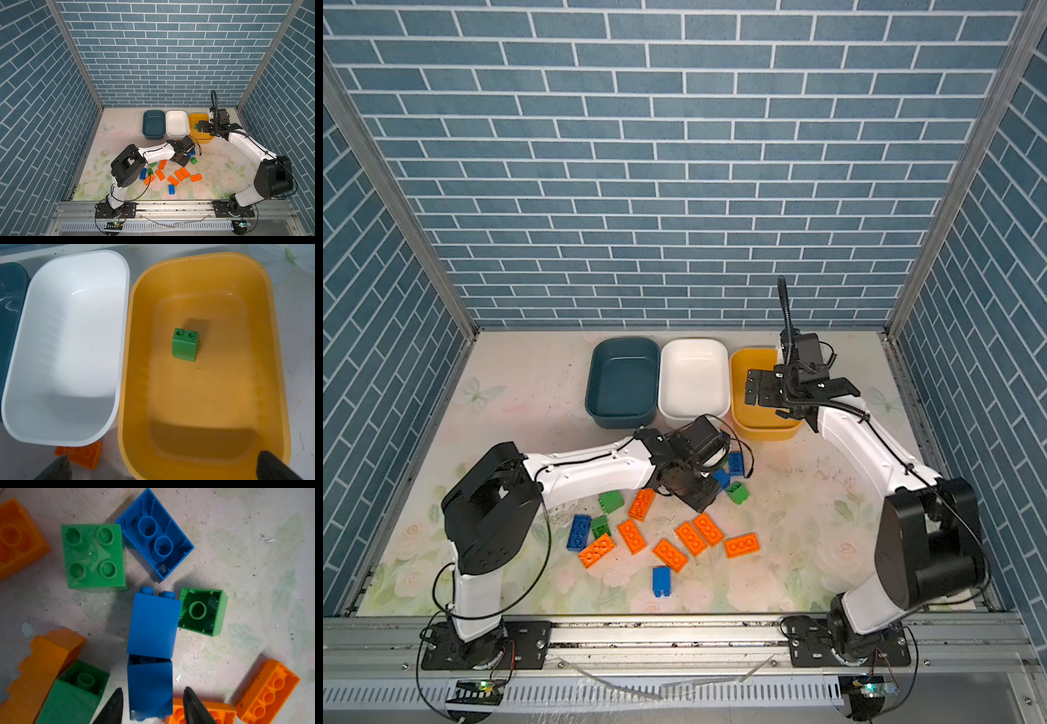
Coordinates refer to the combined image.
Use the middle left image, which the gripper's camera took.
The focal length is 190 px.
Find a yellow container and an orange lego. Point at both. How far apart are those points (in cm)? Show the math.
Yellow container: pixel (208, 411), depth: about 24.9 cm
Orange lego: pixel (83, 453), depth: about 25.9 cm
Difference across the image: about 17.8 cm
Depth difference = 25.9 - 24.9 = 1.0 cm
Distance = sqrt(difference across the image^2 + depth difference^2) = sqrt(17.8^2 + 1.0^2) = 17.8 cm
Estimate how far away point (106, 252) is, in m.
0.271
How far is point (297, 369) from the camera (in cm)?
24.1
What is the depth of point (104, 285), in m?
0.326
